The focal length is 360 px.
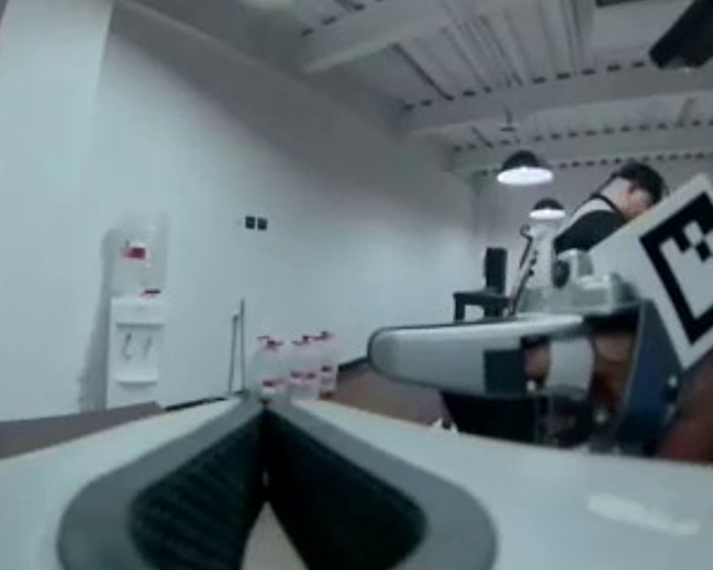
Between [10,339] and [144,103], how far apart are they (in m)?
1.414

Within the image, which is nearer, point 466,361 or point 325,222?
point 466,361

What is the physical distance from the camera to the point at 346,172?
121.99 inches

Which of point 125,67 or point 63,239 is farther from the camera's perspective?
point 125,67

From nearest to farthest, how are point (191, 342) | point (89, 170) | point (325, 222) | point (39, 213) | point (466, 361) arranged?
point (466, 361) → point (39, 213) → point (89, 170) → point (191, 342) → point (325, 222)

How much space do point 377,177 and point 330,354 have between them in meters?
1.772

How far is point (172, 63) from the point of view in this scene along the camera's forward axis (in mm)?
1640

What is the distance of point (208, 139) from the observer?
1.941 metres

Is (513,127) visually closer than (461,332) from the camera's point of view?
No

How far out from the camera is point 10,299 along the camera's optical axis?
104.9 cm

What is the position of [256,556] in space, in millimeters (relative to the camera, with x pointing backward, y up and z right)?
(-395, -344, -100)

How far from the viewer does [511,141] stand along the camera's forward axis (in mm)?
4648

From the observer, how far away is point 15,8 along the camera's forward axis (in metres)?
0.765

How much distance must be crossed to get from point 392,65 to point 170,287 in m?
2.590

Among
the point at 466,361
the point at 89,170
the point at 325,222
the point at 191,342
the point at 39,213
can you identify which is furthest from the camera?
the point at 325,222

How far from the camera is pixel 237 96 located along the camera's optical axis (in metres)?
2.064

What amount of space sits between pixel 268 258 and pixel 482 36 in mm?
2309

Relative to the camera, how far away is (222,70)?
1.935 m

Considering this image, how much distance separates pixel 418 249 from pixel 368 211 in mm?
1144

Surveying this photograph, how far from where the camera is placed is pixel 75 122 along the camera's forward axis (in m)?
1.140

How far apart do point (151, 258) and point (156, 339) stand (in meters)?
0.404

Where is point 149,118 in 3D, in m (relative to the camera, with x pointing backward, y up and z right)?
(-1.591, 0.915, -1.105)

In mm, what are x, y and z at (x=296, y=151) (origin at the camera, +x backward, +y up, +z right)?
(-2575, 1010, -420)
